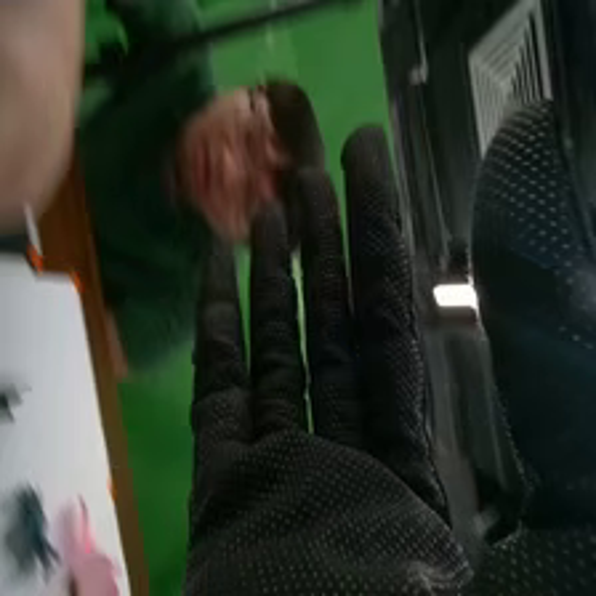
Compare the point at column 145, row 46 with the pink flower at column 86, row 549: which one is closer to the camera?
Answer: The pink flower at column 86, row 549 is in front.
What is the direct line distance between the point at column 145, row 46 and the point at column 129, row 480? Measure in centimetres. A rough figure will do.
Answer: Looks like 36 centimetres.
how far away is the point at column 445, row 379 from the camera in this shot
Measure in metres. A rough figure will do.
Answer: It's 2.51 metres away.
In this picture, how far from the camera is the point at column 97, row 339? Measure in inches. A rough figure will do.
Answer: 15 inches.
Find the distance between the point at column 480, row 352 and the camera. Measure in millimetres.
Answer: It's 2266 millimetres away.
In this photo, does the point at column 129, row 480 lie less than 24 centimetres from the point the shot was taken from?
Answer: no
